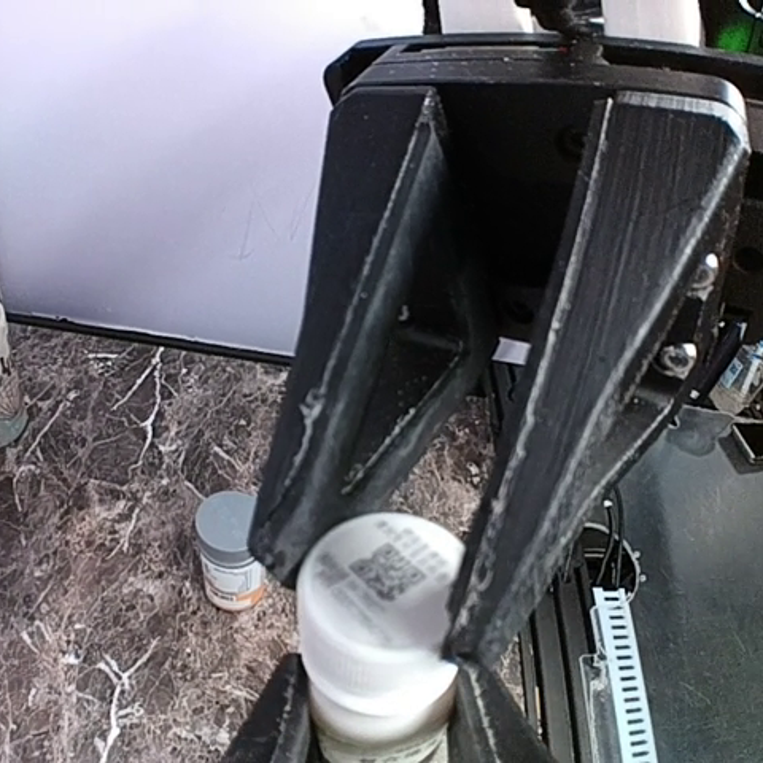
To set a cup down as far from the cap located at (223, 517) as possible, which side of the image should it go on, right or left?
right
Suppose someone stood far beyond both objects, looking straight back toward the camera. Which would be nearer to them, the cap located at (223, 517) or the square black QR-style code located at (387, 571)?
the cap
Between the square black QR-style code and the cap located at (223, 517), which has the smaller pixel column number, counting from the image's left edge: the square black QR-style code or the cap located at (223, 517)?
the cap
